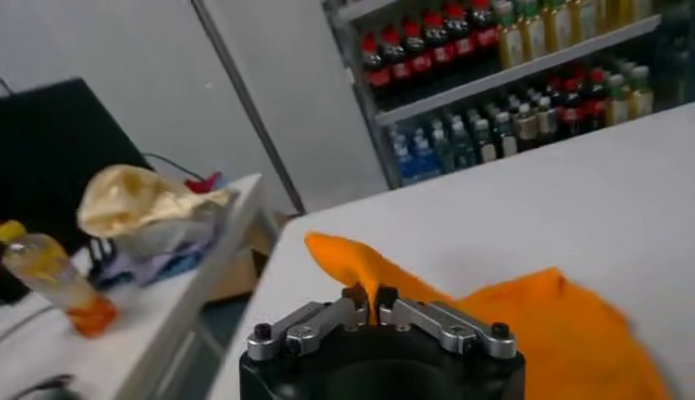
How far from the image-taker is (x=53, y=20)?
1712 millimetres

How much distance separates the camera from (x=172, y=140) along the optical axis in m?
1.978

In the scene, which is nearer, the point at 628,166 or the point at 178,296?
the point at 628,166

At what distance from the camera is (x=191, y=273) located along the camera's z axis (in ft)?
2.157

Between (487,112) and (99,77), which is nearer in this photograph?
(487,112)

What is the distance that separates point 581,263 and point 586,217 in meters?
0.075

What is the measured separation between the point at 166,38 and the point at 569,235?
192.6 cm

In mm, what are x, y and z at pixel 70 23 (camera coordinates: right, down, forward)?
(-1362, -873, 1714)

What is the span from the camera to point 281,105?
71.79 inches

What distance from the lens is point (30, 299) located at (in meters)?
0.815

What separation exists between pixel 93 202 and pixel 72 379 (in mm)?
309

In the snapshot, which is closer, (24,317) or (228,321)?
(24,317)

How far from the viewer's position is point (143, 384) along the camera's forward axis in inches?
19.35

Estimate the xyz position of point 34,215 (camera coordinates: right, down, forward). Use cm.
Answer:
(-66.5, 2.5, 74.1)

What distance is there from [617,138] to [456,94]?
0.731 meters

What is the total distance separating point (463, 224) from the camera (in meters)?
0.476

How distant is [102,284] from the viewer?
2.467ft

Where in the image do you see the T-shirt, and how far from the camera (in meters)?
(521,325), 0.317 meters
